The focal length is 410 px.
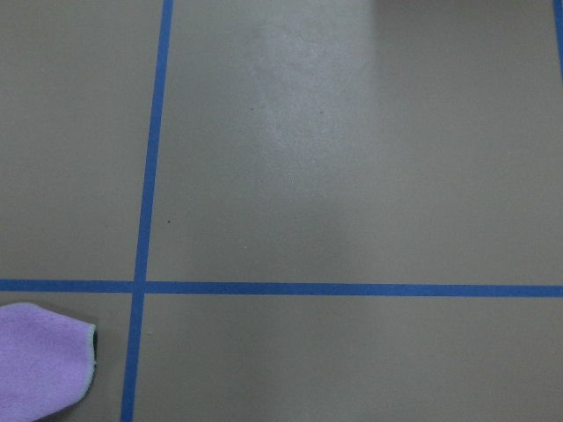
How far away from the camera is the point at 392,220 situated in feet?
1.191

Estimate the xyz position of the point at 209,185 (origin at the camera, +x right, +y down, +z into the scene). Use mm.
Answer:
(-66, -21, 366)

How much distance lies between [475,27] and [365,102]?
0.142m

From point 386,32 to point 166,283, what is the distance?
319 millimetres

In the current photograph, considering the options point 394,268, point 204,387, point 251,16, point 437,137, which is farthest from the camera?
point 251,16

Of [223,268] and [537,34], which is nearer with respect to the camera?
[223,268]

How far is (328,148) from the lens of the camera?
0.377 metres

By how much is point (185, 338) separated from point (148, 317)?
0.036 meters

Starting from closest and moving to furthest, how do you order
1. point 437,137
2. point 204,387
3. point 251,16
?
point 204,387, point 437,137, point 251,16

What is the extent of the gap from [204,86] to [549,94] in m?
0.334

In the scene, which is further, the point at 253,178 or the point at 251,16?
the point at 251,16

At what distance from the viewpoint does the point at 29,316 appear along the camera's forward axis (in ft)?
1.058

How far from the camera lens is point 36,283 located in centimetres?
34.4

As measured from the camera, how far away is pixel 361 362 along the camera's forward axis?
336mm

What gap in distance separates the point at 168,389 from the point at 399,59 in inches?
14.39

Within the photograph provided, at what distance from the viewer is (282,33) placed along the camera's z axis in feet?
1.320

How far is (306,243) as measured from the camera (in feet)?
1.170

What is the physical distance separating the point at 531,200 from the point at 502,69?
0.132m

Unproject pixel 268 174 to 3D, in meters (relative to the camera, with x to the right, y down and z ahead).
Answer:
(-0.013, -0.032, 0.370)

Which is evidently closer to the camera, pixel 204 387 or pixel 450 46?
pixel 204 387

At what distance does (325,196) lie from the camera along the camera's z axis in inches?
14.43

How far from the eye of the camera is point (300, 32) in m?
0.403

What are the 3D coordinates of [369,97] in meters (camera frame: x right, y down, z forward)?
(0.083, -0.108, 0.389)
